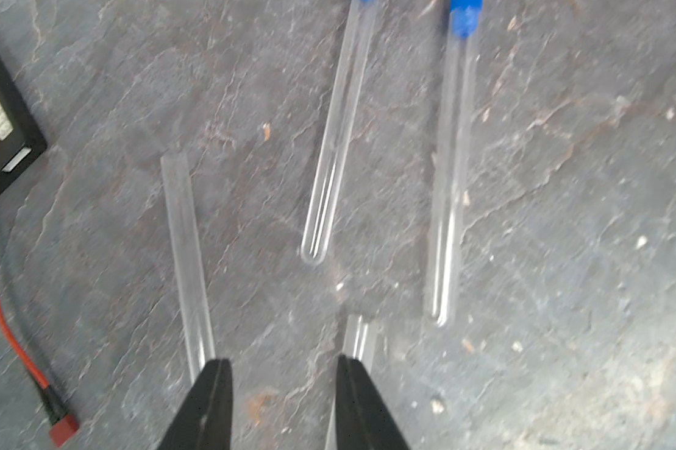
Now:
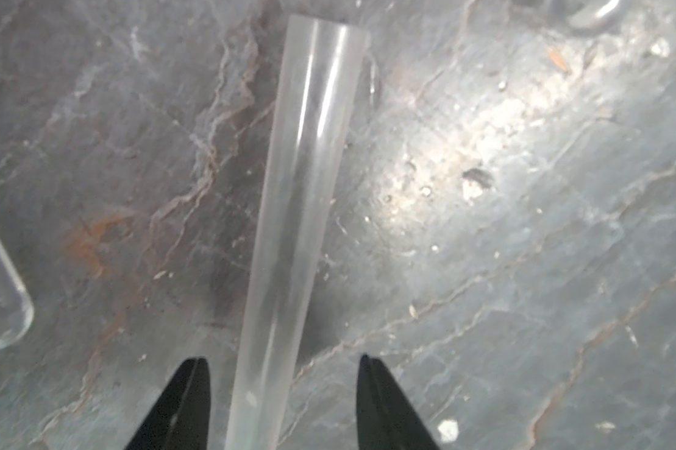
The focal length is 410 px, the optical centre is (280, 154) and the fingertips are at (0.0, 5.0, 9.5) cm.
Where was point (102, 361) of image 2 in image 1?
out of view
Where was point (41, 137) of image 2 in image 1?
[247, 350]
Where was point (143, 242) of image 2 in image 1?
[280, 409]
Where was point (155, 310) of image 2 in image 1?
out of view
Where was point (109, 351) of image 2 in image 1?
out of view
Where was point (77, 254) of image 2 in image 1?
[249, 410]
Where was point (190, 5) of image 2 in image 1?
[312, 304]
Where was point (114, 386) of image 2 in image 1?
out of view
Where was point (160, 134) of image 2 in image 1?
[294, 356]
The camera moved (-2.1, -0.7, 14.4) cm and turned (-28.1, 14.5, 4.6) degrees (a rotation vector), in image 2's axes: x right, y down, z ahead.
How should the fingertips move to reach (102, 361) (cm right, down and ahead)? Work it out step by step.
In image 1: out of view, so can't triangulate
Depth by eye: about 11.1 cm
Right of the camera: about -4.8 cm
Down from the camera: about 5.3 cm
From the fingertips = (right, down, depth) - fingertips = (-4.8, 5.3, 11.1) - (0.0, 5.0, 9.5) = (-4.8, 0.3, 1.6) cm
Is that point where the fingertips would close? maybe
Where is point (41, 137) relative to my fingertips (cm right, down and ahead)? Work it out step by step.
In image 1: (247, 350)
Lens distortion: small
Without the rotation = (247, 350) rotated by (28.1, -14.5, -4.6) degrees = (153, 145)
Parallax in x = 153 - 41 = 112 px
Pixels from centre = 153 - 280 = -127 px
Depth = (focal length * move right - pixels from centre * move ahead) / parallax = (410 * (-2.1) - (-127) * 14.4) / 112 = (-861 - (-1828.8)) / 112 = 967.8 / 112 = 8.6 cm
Right of the camera = (x - centre x) * depth / focal length = (41 - 280) * 8.6 / 410 = -5.0 cm
Down from the camera = (y - centre y) * depth / focal length = (137 - 154) * 8.6 / 410 = -0.4 cm
From the fingertips = (right, down, depth) - fingertips = (-5.0, -0.4, 8.6) - (0.0, 5.0, 9.5) = (-5.0, -5.4, -0.9) cm
Is that point where the fingertips would close? no
